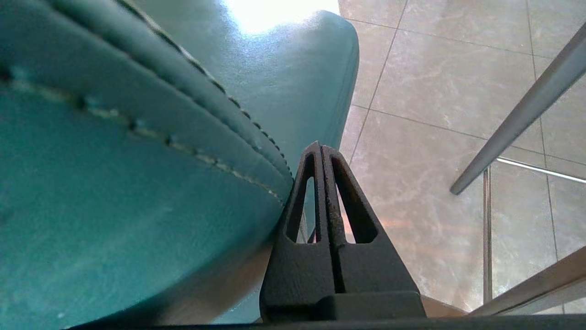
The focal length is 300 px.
please estimate depth for pixel column 509, row 277 Around 75.8 centimetres.
Between pixel column 394, row 120 and pixel column 543, row 189, how far is it? Around 50.4 centimetres.
What depth would a depth sensor at the camera report for pixel column 322, row 159? Around 11.8 centimetres.
Let me know the depth of pixel column 368, row 117. Around 109.9 centimetres.
camera to pixel column 543, row 189 distance pls Around 91.4 centimetres.
How far from the camera would you say pixel column 490, row 88 is? Around 119.0 centimetres.
Estimate the real-world distance between pixel column 322, row 159 and pixel column 368, row 117. Around 103.2 centimetres.
dist pixel column 490, row 88 to pixel column 509, row 277? Around 78.2 centimetres.
